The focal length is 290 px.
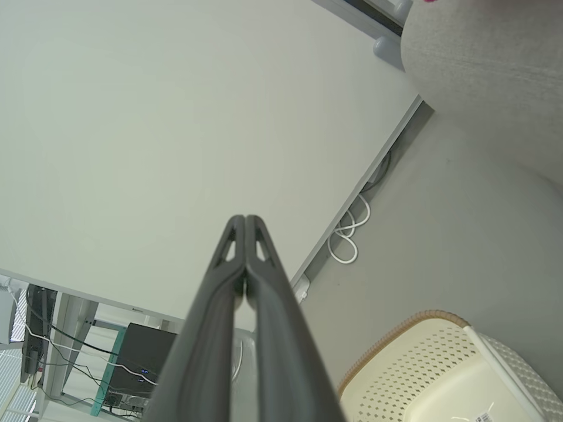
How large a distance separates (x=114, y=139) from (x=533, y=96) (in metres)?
0.702

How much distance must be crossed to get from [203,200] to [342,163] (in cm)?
37.4

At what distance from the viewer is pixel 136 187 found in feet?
2.254

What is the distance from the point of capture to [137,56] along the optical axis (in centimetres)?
55.0

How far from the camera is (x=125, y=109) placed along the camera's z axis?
0.595 metres

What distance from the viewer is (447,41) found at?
289 mm

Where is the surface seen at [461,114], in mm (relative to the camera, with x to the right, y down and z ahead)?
(195, -105, 328)

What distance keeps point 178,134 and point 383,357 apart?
23.76 inches

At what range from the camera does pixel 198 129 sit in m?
0.647

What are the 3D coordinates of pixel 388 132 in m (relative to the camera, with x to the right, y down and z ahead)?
(0.263, -0.196, 0.741)

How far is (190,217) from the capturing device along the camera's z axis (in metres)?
0.756

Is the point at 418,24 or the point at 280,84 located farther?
the point at 280,84

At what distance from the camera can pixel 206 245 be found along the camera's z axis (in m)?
0.807

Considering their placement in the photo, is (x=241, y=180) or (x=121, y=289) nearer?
(x=241, y=180)

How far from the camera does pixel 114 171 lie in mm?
655

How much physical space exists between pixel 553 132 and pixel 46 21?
0.771 m
